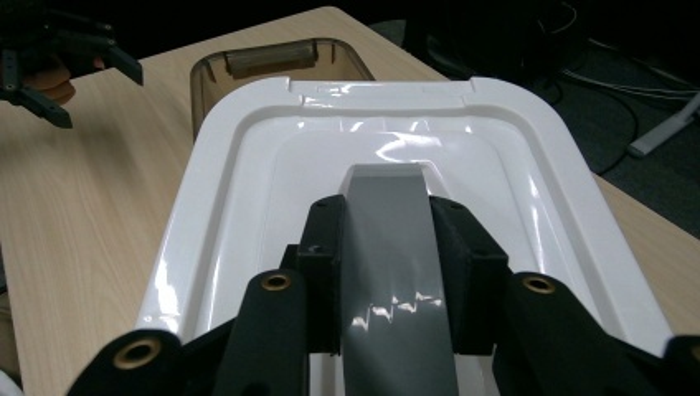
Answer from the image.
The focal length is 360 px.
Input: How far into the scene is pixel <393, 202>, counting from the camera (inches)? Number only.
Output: 3.6
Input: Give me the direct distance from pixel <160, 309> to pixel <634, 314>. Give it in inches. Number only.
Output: 4.9
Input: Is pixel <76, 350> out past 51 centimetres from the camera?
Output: No.
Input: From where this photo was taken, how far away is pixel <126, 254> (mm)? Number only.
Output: 363
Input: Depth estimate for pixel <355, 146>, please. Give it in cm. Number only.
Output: 16.4
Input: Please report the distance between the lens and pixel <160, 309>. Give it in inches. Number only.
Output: 3.6
